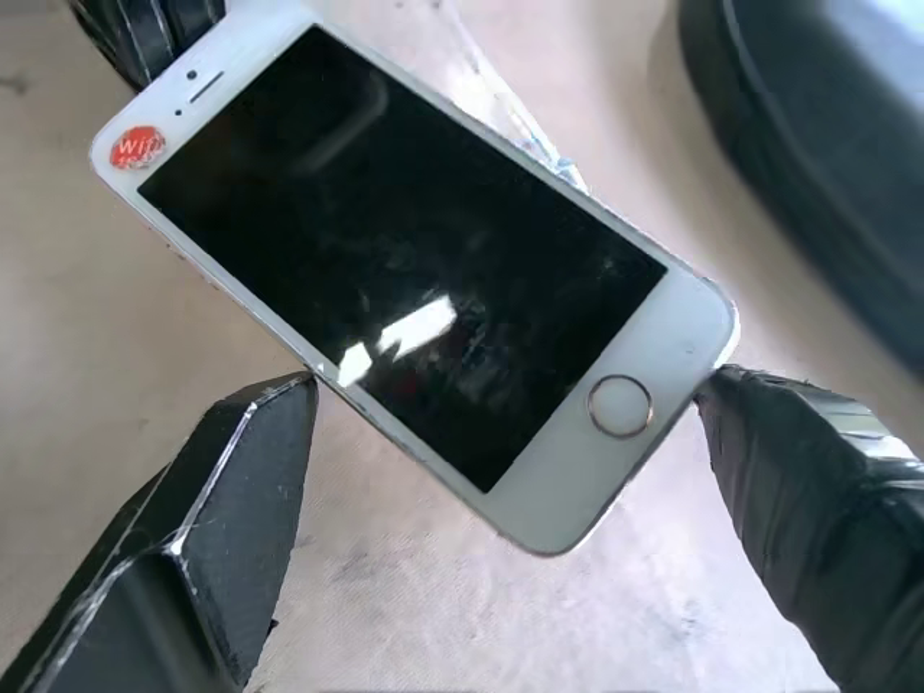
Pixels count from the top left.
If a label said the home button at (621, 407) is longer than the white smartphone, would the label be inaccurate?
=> yes
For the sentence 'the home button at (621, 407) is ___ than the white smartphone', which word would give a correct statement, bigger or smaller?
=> smaller
